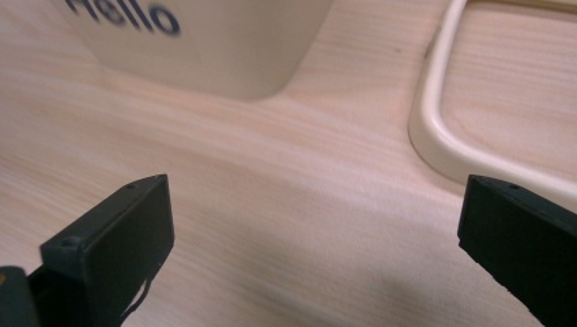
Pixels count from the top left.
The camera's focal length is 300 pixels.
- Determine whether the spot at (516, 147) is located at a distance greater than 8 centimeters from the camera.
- Yes
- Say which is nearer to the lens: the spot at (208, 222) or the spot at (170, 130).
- The spot at (208, 222)
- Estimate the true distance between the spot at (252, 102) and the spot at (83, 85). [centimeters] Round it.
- Around 11 centimeters
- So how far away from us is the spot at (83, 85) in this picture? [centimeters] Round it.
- Around 18 centimeters
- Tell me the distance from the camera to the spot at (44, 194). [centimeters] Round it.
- Around 15 centimeters
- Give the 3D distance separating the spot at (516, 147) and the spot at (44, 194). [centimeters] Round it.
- Around 23 centimeters
